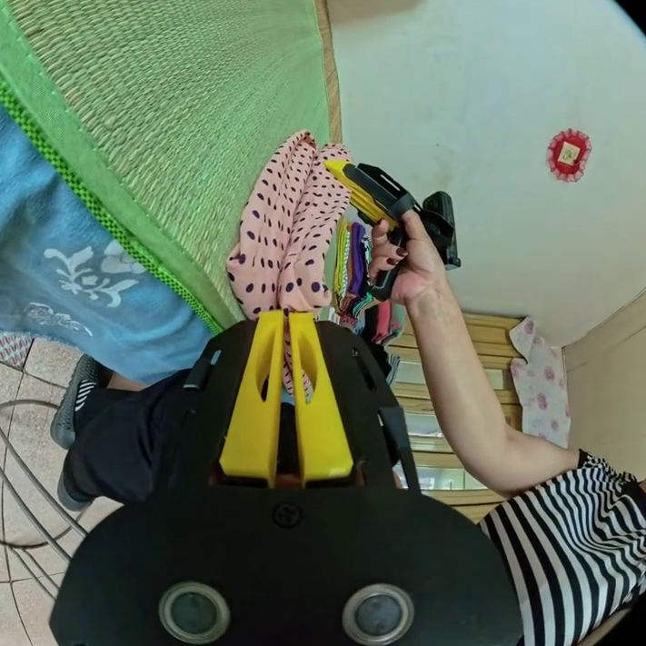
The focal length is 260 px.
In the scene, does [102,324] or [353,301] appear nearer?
[102,324]

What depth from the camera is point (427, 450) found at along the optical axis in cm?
185.2

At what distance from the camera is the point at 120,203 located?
86 millimetres

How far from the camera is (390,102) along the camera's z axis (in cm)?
81.1

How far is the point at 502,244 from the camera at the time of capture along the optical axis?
4.627ft

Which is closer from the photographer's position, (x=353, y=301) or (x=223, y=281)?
(x=223, y=281)

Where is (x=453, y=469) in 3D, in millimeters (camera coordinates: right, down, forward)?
(1097, 1166, 1752)

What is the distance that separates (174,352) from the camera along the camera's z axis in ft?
0.775

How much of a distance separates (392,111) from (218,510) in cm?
127.3

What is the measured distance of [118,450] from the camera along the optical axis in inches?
9.53

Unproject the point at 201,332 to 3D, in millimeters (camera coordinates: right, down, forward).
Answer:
(-107, 9, 209)

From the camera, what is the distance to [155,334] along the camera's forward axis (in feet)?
0.634

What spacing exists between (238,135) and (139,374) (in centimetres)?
33.8

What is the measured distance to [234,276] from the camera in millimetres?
192

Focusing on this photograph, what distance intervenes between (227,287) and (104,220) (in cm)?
11.5

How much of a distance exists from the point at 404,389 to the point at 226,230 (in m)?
2.077

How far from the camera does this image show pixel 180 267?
0.132 m

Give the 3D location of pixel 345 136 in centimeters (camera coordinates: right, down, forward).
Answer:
(12.9, -85.2, 100.1)

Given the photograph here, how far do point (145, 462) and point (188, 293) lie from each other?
0.254 metres

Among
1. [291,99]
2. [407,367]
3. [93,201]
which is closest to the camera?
[93,201]

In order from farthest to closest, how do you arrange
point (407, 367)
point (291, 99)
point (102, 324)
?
point (407, 367)
point (291, 99)
point (102, 324)

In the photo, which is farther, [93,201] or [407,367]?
[407,367]

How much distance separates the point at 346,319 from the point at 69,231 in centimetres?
155.4
